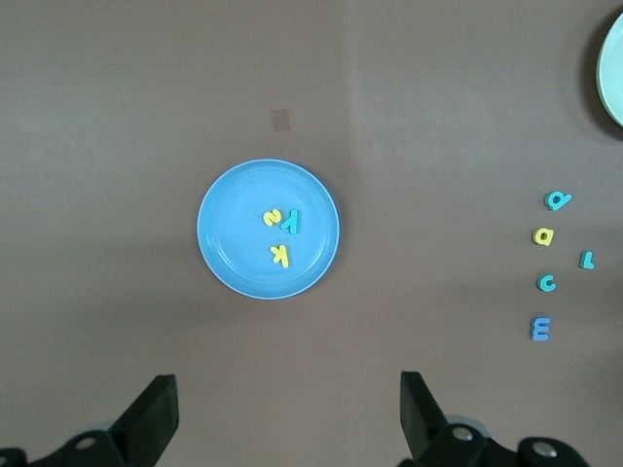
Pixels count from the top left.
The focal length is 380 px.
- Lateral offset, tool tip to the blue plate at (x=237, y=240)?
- left: 10.2 cm
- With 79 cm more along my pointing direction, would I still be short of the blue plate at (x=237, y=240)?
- nope
